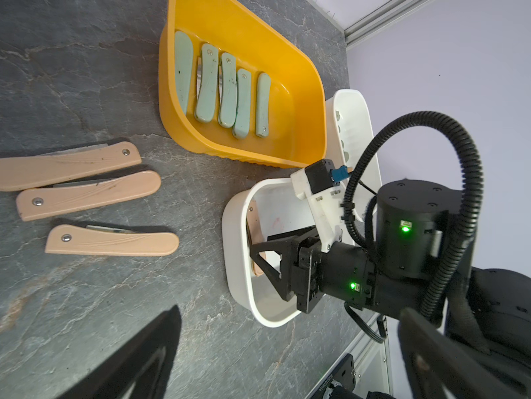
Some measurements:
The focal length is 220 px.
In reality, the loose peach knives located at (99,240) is 2.1 centimeters wide.
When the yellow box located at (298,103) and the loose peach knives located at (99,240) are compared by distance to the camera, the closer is the loose peach knives.
